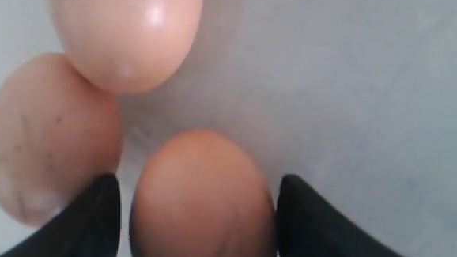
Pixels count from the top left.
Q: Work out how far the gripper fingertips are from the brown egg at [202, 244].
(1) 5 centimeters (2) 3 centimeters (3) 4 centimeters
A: (2) 3 centimeters
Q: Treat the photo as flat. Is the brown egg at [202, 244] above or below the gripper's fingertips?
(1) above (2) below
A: (2) below
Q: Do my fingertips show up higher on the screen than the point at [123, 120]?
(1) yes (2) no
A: (2) no
